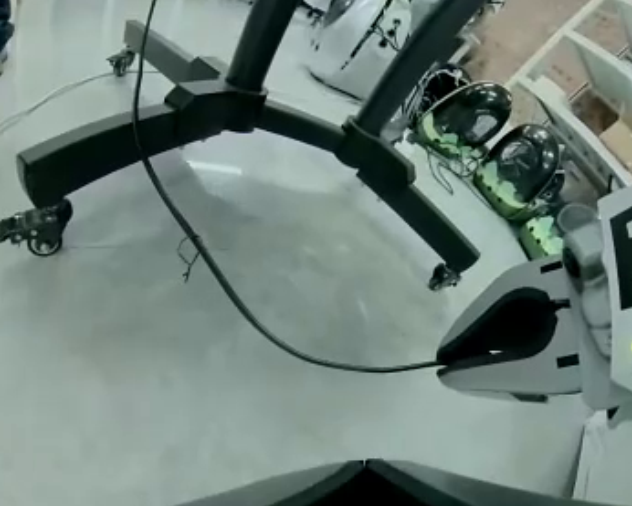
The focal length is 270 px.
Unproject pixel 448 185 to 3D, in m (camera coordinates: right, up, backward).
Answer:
(0.564, 0.318, -1.154)

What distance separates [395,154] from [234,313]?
1.297 ft

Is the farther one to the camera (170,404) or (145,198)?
(145,198)

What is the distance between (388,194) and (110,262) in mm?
467

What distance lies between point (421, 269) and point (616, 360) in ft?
1.841

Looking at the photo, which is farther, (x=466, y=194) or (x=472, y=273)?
(x=466, y=194)

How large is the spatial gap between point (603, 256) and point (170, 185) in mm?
534

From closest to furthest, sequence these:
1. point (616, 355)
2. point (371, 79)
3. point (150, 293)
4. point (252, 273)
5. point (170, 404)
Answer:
point (616, 355) → point (170, 404) → point (150, 293) → point (252, 273) → point (371, 79)

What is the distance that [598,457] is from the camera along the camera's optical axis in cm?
42.6

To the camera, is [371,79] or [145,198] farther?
[371,79]

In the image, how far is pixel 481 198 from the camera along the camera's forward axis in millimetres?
1334

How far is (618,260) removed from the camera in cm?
8.8

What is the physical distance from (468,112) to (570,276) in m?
1.405

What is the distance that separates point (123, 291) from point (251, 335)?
6.47 inches

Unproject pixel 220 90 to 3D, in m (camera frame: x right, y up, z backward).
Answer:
(-0.141, 0.238, -0.396)

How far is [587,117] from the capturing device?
1.585m

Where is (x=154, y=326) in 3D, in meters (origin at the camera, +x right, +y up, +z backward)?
(-0.188, -0.075, -0.298)

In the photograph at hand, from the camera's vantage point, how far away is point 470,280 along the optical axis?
2.330ft

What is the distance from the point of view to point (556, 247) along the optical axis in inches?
40.65

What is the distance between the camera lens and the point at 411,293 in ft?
1.779

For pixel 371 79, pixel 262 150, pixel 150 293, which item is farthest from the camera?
pixel 371 79

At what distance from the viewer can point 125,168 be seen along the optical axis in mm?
441

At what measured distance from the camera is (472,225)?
1.013 metres
